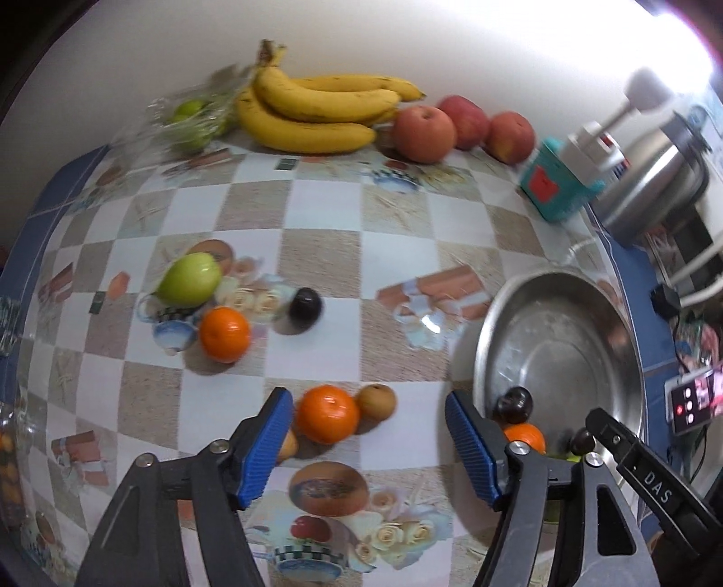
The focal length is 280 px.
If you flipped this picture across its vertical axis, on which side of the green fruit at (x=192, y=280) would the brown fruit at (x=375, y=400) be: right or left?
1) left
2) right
1

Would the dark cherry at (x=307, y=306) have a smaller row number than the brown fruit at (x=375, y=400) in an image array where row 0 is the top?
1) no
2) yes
2

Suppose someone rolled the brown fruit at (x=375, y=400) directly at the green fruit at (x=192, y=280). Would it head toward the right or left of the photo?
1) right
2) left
2

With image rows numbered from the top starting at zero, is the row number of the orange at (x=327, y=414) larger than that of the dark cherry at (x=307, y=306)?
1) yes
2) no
1

